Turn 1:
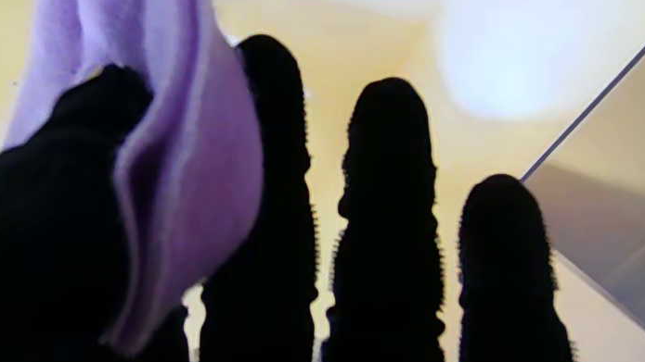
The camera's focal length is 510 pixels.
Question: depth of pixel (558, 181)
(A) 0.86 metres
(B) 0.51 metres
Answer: (B) 0.51 metres

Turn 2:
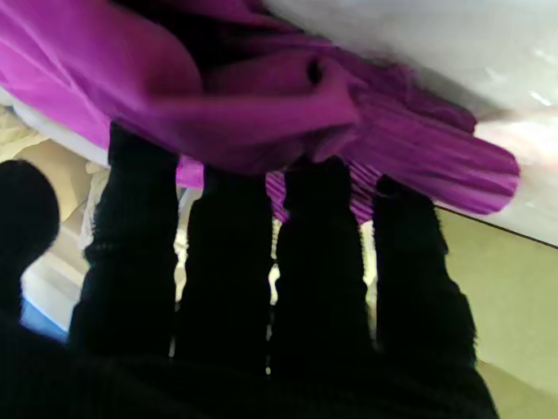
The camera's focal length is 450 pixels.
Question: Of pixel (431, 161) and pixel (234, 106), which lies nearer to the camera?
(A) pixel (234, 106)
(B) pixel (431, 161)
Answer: (A) pixel (234, 106)

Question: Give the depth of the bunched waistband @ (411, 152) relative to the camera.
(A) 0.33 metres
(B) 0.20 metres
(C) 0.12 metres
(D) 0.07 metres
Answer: (C) 0.12 metres

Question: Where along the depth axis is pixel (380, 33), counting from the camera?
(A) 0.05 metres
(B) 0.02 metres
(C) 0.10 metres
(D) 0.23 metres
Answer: (C) 0.10 metres

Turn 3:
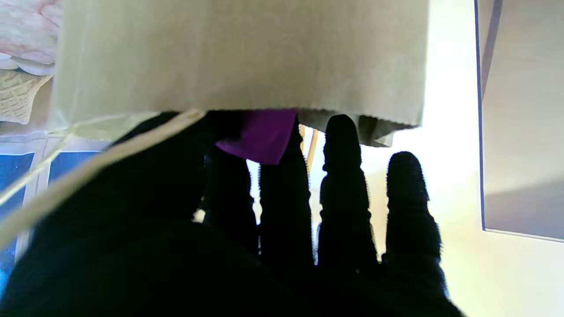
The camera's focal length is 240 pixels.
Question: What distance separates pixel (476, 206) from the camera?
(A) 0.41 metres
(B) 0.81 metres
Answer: (A) 0.41 metres

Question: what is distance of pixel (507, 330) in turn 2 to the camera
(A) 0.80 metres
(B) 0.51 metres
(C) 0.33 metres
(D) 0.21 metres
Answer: (D) 0.21 metres

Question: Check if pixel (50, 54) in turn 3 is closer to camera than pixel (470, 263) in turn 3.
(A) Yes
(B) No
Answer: (B) No

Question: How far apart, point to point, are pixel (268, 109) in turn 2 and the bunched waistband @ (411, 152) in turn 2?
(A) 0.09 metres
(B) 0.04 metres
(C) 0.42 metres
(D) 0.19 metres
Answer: (B) 0.04 metres

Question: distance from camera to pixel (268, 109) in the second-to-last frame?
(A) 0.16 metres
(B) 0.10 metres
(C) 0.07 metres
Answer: (B) 0.10 metres

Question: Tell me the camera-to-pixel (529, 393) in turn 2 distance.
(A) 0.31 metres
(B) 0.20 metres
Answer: (B) 0.20 metres

